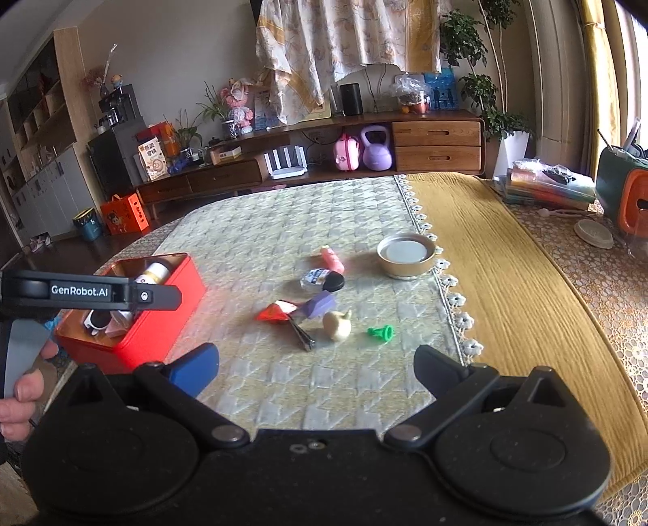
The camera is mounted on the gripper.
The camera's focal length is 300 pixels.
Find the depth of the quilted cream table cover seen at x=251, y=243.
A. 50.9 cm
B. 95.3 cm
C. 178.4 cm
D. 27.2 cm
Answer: A. 50.9 cm
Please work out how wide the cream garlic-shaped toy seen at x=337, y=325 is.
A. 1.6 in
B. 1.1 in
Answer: B. 1.1 in
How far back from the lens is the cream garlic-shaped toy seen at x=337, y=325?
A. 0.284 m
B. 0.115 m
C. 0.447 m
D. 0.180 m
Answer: A. 0.284 m
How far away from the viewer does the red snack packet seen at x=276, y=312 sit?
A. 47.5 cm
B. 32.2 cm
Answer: B. 32.2 cm
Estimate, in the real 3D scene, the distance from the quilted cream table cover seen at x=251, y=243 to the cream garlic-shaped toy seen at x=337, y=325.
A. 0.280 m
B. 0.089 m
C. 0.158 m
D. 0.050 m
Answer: A. 0.280 m
